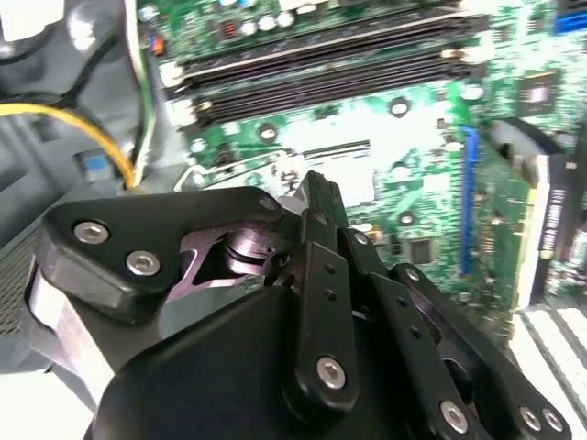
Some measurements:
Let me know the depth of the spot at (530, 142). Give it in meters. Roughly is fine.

0.15 meters

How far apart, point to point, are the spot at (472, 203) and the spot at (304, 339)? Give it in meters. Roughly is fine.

0.18 meters

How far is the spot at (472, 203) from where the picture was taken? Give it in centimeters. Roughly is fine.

22 centimeters

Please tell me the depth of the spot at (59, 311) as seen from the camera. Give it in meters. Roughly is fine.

0.07 meters

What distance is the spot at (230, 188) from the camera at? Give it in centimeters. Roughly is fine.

11 centimeters

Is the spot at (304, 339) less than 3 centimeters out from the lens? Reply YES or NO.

NO

